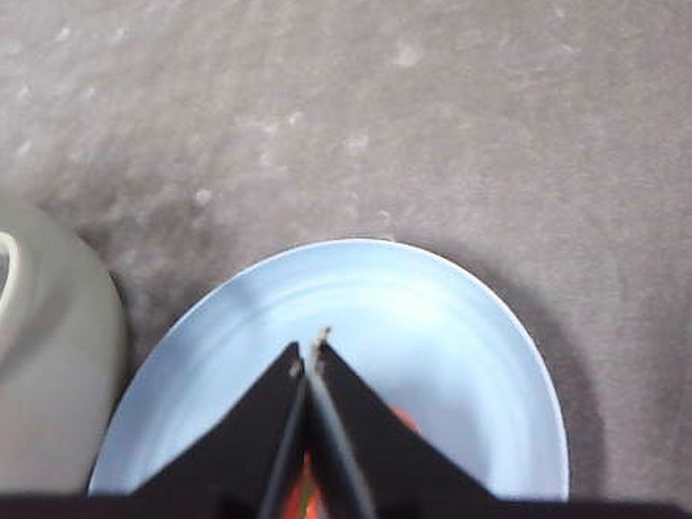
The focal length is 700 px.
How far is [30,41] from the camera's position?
2.076 ft

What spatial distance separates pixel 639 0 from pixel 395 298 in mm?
193

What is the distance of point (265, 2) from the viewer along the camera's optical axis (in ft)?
1.624

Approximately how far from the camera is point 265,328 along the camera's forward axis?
338mm

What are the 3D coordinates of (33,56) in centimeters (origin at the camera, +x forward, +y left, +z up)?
(61.1, 28.0, 18.2)

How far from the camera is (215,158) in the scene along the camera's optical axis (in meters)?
0.429

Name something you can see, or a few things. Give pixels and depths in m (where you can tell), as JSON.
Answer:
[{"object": "plate", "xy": [267, 337], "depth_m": 0.337}, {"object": "pumpkin", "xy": [300, 494]}]

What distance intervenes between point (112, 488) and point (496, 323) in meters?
0.181

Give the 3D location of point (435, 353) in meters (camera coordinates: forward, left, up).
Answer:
(0.297, -0.037, -0.039)

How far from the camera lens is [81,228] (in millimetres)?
448

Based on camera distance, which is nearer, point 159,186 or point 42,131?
point 159,186

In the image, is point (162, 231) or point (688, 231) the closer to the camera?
point (688, 231)

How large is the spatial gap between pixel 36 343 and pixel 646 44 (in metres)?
0.304

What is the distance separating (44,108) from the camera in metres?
0.553

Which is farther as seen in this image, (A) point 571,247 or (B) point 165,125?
(B) point 165,125

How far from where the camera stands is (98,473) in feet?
1.014

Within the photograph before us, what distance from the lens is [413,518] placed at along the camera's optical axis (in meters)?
0.063

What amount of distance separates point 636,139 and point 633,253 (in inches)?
2.25
